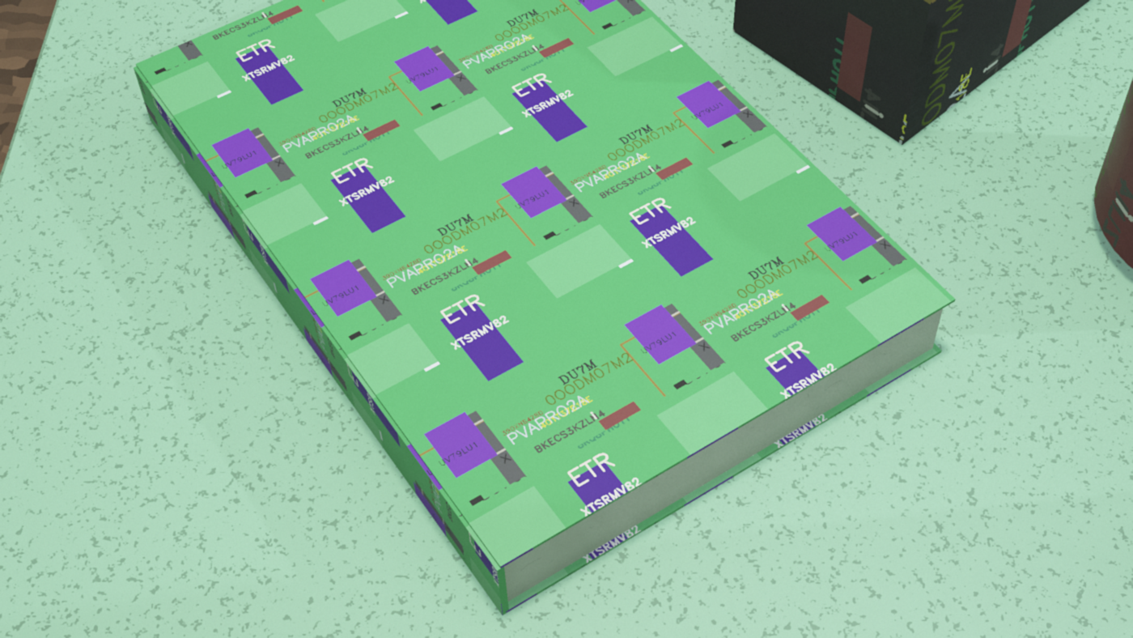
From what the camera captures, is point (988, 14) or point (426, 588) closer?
point (426, 588)

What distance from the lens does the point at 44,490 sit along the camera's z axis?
0.423 meters

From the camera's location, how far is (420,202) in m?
0.451

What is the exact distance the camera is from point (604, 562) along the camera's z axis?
0.406m

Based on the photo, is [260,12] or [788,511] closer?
[788,511]

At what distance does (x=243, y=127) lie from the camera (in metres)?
0.470

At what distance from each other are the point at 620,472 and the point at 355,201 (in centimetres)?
11.6

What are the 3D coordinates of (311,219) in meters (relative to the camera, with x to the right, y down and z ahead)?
(-0.071, -0.028, 0.448)

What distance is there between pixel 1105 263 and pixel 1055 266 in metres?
0.015

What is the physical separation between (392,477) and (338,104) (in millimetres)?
119

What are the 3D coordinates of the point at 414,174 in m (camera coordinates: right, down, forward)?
(-0.043, -0.041, 0.457)

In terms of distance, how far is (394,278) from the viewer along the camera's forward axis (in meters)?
0.434

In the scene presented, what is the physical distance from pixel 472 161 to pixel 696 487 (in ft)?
0.380

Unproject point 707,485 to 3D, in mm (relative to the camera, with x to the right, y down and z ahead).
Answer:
(37, 43, 418)

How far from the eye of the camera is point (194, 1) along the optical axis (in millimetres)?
541

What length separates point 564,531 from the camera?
39.1 centimetres

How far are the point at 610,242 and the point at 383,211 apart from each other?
0.064m

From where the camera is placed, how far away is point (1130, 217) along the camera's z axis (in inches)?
17.48

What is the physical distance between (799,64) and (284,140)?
0.163m

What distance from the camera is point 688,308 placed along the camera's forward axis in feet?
1.395
